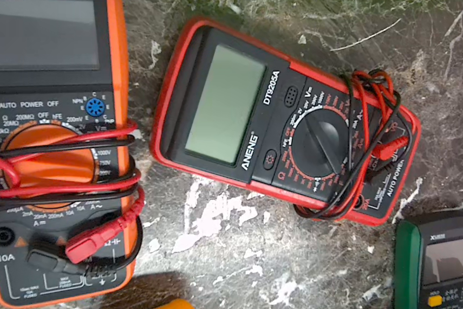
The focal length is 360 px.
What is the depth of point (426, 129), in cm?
31.6
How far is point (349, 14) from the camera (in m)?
0.269
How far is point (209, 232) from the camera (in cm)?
26.8
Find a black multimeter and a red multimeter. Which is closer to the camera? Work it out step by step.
Black multimeter: pixel (440, 243), depth ≈ 31.4 cm
Red multimeter: pixel (256, 123), depth ≈ 22.7 cm
Depths: 22.7 < 31.4
Closer to the camera: red multimeter
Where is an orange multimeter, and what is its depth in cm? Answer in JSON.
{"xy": [25, 17], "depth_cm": 16.7}
